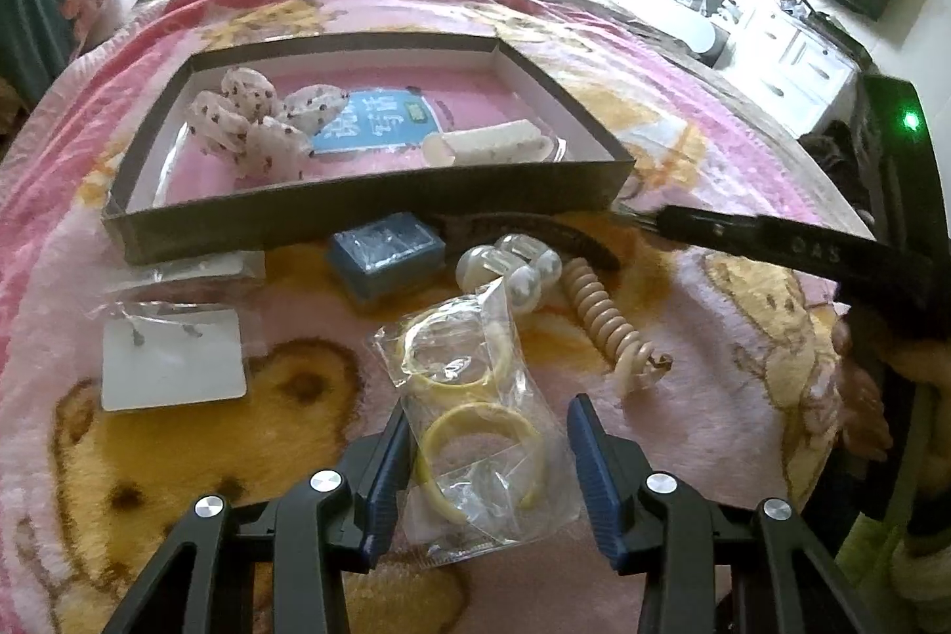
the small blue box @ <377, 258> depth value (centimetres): 15.5
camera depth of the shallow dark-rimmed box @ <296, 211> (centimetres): 16.5
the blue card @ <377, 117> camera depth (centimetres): 25.7
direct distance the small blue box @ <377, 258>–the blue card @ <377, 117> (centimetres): 15.9
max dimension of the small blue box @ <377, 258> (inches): 1.8
